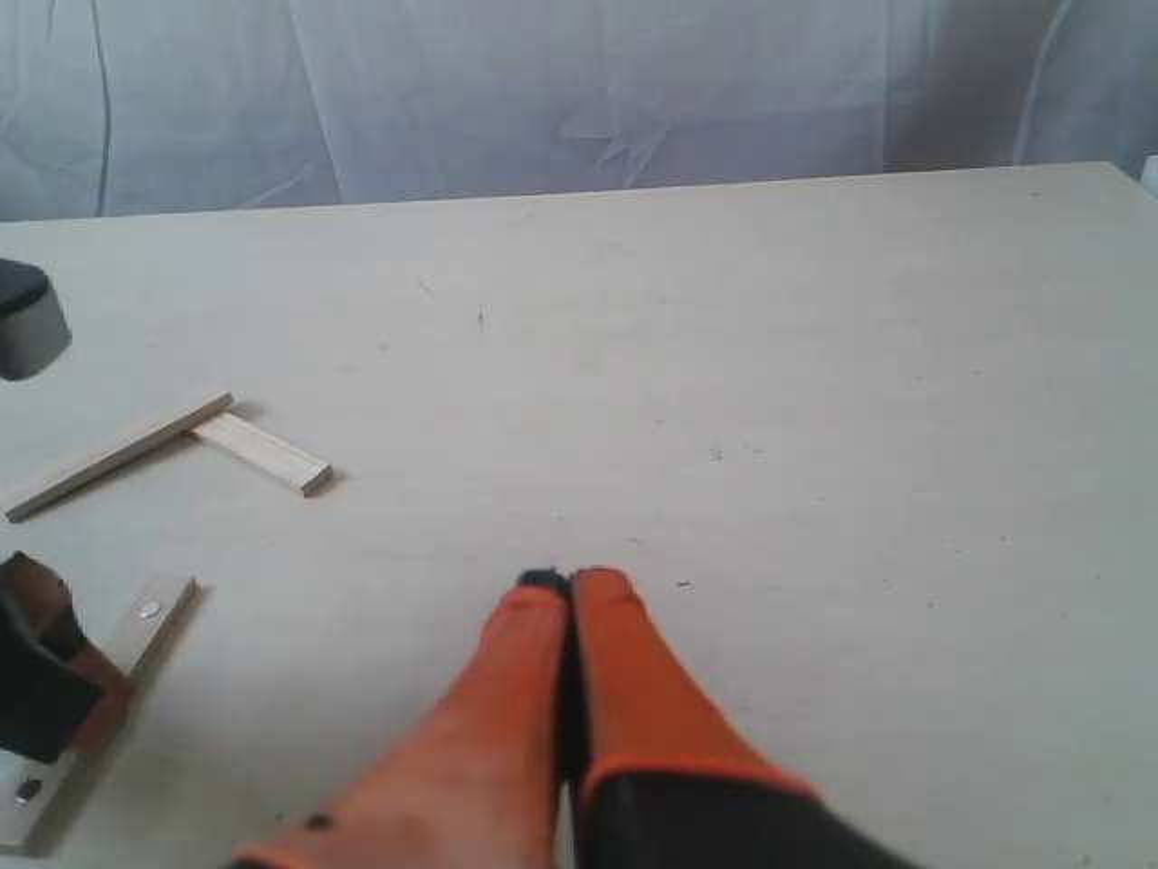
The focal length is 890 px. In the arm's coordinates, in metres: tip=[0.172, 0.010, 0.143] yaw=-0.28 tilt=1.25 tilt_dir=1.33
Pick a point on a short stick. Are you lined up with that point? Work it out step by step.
Short stick: at (268, 455)
Going straight down, the gripper lands: below the picture
Error right in the picture ≈ -0.159 m
Error up in the picture ≈ 0.239 m
Picture right, in the arm's axes = (cos(yaw), sin(yaw)) = (cos(-0.28), sin(-0.28)) = (0.961, -0.276)
Picture up, in the arm's axes = (-sin(yaw), cos(yaw)) = (0.276, 0.961)
Move = error right × picture right + error up × picture up = -0.159 × (0.961, -0.276) + 0.239 × (0.276, 0.961) = (-0.087, 0.274) m
New position = tip + move = (0.172, 0.010) + (-0.087, 0.274) = (0.085, 0.284) m
Length of the move = √((-0.087)² + 0.274²) = 0.287 m
Lined up (within 0.02 m)? 0.287 ≥ 0.02, so no
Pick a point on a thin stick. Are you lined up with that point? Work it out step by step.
Thin stick: at (118, 458)
Going straight down, the gripper lands: below the picture
Error right in the picture ≈ -0.232 m
Error up in the picture ≈ 0.243 m
Picture right, in the arm's axes = (cos(yaw), sin(yaw)) = (cos(-0.28), sin(-0.28)) = (0.961, -0.276)
Picture up, in the arm's axes = (-sin(yaw), cos(yaw)) = (0.276, 0.961)
Move = error right × picture right + error up × picture up = -0.232 × (0.961, -0.276) + 0.243 × (0.276, 0.961) = (-0.156, 0.298) m
New position = tip + move = (0.172, 0.010) + (-0.156, 0.298) = (0.016, 0.308) m
Length of the move = √((-0.156)² + 0.298²) = 0.336 m
Lined up (within 0.02 m)? 0.336 ≥ 0.02, so no
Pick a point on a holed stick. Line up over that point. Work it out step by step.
Holed stick: at (136, 623)
Going straight down, the gripper lands: below the picture
Error right in the picture ≈ -0.187 m
Error up in the picture ≈ 0.146 m
Picture right, in the arm's axes = (cos(yaw), sin(yaw)) = (cos(-0.28), sin(-0.28)) = (0.961, -0.276)
Picture up, in the arm's axes = (-sin(yaw), cos(yaw)) = (0.276, 0.961)
Move = error right × picture right + error up × picture up = -0.187 × (0.961, -0.276) + 0.146 × (0.276, 0.961) = (-0.139, 0.192) m
New position = tip + move = (0.172, 0.010) + (-0.139, 0.192) = (0.033, 0.202) m
Length of the move = √((-0.139)² + 0.192²) = 0.237 m
Lined up to begin with (within 0.02 m)? 0.237 ≥ 0.02, so no
